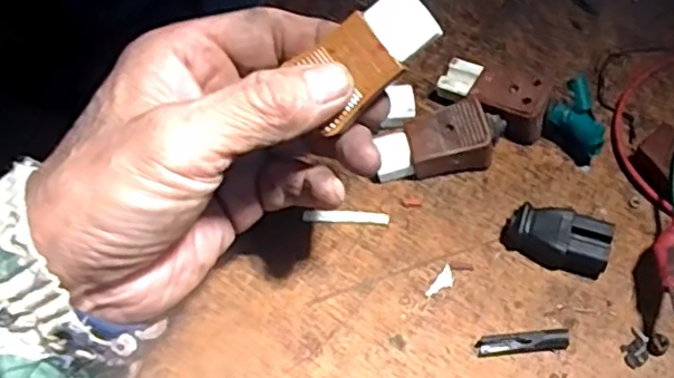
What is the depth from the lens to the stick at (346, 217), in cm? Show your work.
Edges: (302, 215), (390, 219)
Physical size across the view ≈ 4.3 cm
Size in pixels = sqrt((390 - 302)^2 + (219 - 215)^2) = 88 px
Focal length ≈ 680 px
Distance from the camera = focal length * physical size / size in pixels = 680 * 4.3 / 88 = 33.2 cm
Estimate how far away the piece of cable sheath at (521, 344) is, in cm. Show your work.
Edges: (473, 348), (569, 338)
Physical size across the view ≈ 4.2 cm
Size in pixels = sqrt((569 - 473)^2 + (348 - 338)^2) = 97 px
Distance from the camera = focal length * physical size / size in pixels = 680 * 4.2 / 97 = 29.4 cm
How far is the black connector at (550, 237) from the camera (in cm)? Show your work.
Edges: (502, 229), (610, 254)
Physical size across the view ≈ 5.2 cm
Size in pixels = sqrt((610 - 502)^2 + (254 - 229)^2) = 111 px
Distance from the camera = focal length * physical size / size in pixels = 680 * 5.2 / 111 = 31.9 cm
